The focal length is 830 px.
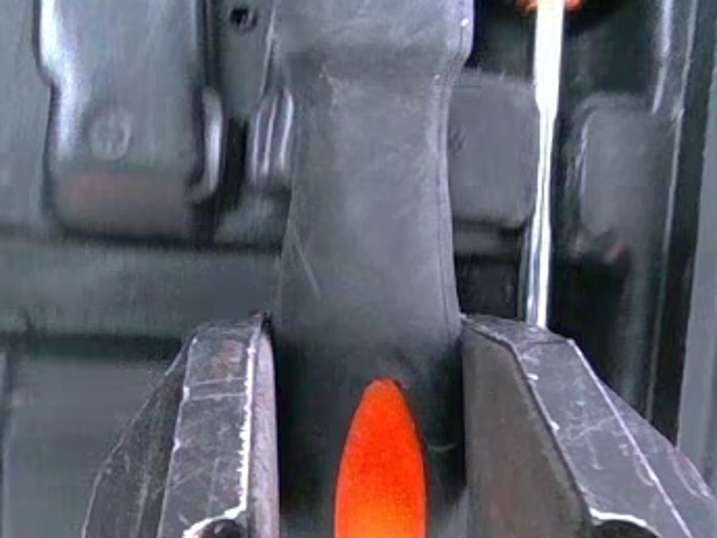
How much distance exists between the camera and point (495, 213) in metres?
0.120

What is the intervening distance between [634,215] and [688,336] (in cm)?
1.8

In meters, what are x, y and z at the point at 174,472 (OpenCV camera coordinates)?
(-0.015, 0.016, 0.063)

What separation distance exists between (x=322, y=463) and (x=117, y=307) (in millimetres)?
41

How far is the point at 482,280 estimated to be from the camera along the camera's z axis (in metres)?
0.127

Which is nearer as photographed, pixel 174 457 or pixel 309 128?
pixel 174 457

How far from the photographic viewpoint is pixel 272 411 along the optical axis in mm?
79

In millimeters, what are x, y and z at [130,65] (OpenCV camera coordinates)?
(-30, -27, 107)

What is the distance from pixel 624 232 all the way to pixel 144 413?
0.075m

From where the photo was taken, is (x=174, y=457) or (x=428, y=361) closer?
(x=174, y=457)

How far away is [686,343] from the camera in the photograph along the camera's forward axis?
116 mm

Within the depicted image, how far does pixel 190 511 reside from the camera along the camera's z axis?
59 mm

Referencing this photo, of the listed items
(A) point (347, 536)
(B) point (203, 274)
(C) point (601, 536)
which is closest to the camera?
(C) point (601, 536)

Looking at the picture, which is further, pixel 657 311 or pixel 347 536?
pixel 657 311

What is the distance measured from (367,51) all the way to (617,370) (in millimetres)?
62

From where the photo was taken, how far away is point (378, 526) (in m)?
0.088

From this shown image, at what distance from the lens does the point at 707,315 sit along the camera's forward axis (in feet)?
0.381

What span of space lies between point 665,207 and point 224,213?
0.062 metres

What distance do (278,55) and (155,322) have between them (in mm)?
43

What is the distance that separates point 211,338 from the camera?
0.084 metres

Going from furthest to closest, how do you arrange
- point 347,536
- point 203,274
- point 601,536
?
point 203,274 → point 347,536 → point 601,536

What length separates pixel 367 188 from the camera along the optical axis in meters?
0.090

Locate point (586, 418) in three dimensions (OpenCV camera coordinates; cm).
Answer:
(2.0, 1.3, 7.1)
